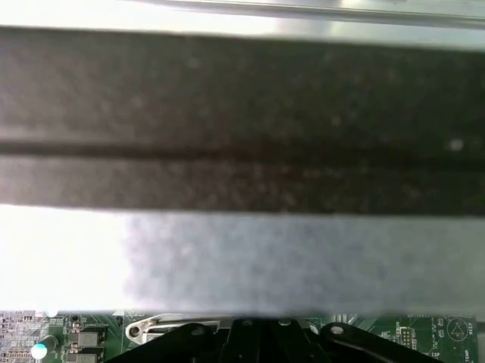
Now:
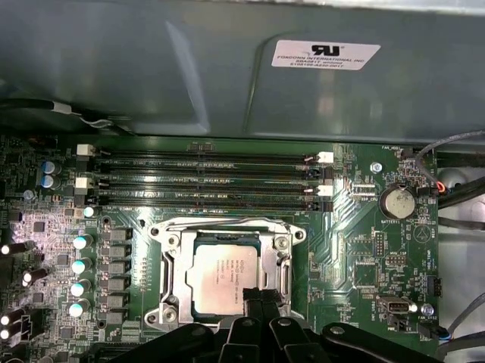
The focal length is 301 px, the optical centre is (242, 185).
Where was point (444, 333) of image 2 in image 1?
out of view
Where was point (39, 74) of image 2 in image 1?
out of view
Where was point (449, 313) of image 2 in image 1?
out of view
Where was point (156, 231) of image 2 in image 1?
[136, 329]
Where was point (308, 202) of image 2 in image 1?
hidden
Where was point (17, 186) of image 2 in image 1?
out of view
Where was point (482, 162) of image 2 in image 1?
out of view
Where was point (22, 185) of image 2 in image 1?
out of view
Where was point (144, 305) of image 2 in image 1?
out of view
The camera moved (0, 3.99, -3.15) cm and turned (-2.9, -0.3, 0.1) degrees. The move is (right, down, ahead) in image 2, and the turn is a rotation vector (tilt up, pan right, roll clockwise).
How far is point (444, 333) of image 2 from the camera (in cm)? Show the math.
In image 1: out of view, so can't triangulate
Depth by eye ≈ 18.0 cm
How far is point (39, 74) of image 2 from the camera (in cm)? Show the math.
In image 1: out of view, so can't triangulate
Depth by eye ≈ 11.9 cm
